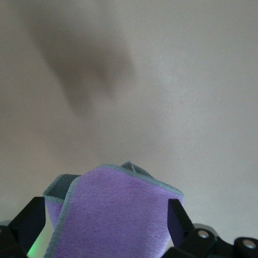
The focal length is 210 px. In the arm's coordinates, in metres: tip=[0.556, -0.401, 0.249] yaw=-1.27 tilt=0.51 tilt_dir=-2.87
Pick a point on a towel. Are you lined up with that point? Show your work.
Towel: pixel (113, 214)
Going straight down, the gripper lands at: (109, 176)
Offset right in the picture ≈ 0.004 m
Offset up in the picture ≈ -0.022 m
Picture right, in the arm's axes = (cos(yaw), sin(yaw)) = (cos(-1.27), sin(-1.27)) = (0.296, -0.955)
Picture up, in the arm's axes = (-sin(yaw), cos(yaw)) = (0.955, 0.296)
Move = offset right × picture right + offset up × picture up = 0.004 × (0.296, -0.955) + (-0.022) × (0.955, 0.296) = (-0.020, -0.010) m
Goal = tip + move = (0.556, -0.401) + (-0.020, -0.010) = (0.536, -0.411) m
Length of the move = √((-0.020)² + (-0.010)²) = 0.022 m
Lined up (within 0.02 m)? 0.022 ≥ 0.02, so no
